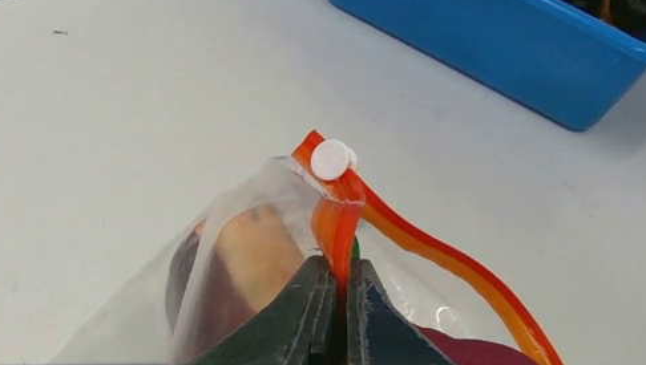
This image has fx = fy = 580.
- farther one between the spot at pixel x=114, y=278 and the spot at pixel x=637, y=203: spot at pixel x=637, y=203
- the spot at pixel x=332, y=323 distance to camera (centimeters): 10.3
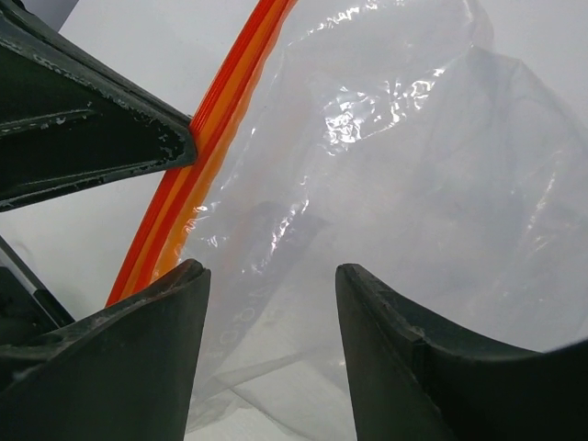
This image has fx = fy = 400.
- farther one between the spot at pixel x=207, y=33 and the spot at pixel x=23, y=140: spot at pixel x=207, y=33
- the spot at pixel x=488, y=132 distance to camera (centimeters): 31.8
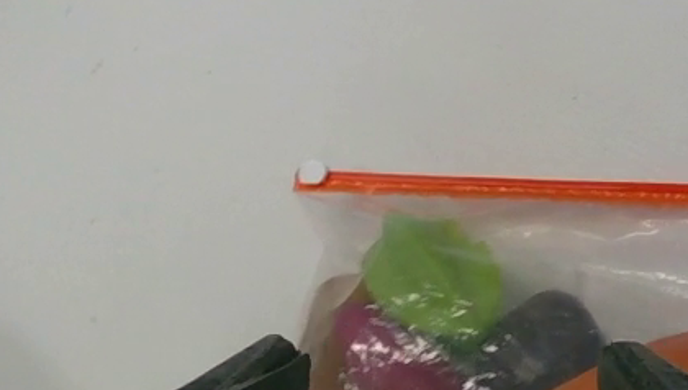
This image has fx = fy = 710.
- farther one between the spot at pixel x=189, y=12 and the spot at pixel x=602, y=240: spot at pixel x=189, y=12
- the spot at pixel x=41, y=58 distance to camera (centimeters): 59.1
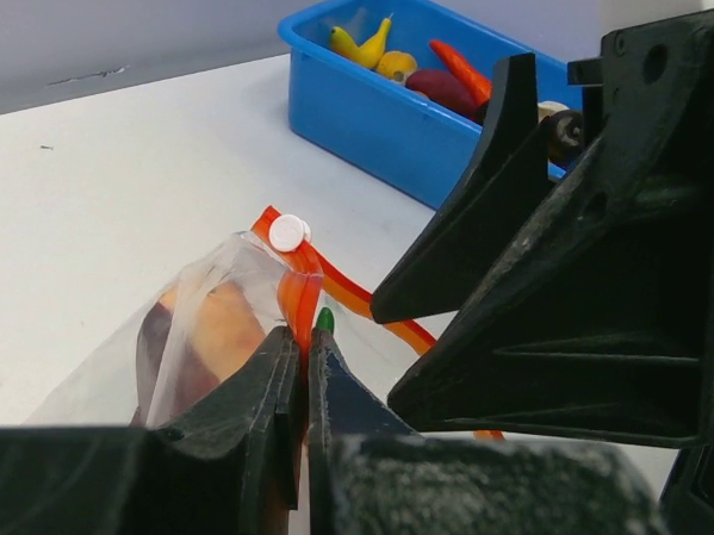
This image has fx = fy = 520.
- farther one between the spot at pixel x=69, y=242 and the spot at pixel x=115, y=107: spot at pixel x=115, y=107
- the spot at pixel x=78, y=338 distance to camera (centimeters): 38.1
